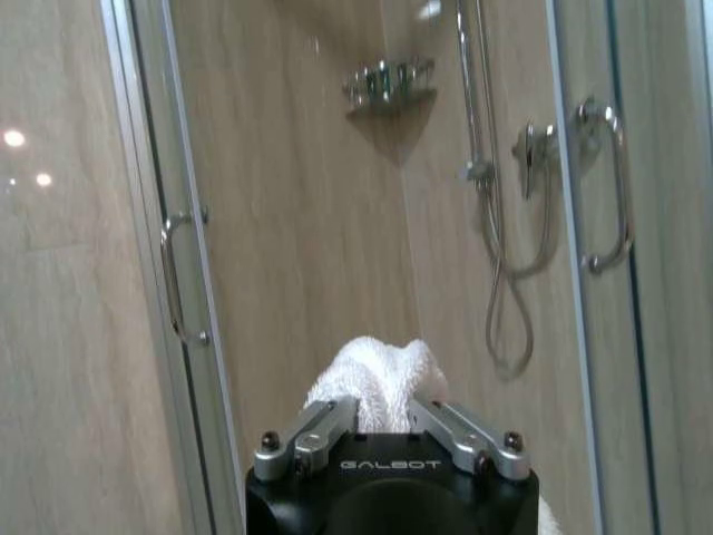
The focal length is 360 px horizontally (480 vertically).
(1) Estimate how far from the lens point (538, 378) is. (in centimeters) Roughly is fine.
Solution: I'd estimate 102 centimeters.
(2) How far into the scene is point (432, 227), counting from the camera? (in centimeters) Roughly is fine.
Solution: 127 centimeters or so.
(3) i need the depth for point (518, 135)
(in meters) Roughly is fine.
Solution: It's about 0.93 meters away.
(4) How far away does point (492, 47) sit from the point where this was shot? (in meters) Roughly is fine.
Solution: Looks like 1.01 meters.
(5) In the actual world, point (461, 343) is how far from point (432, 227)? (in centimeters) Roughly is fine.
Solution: Straight line: 31 centimeters.
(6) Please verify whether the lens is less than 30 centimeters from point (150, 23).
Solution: no
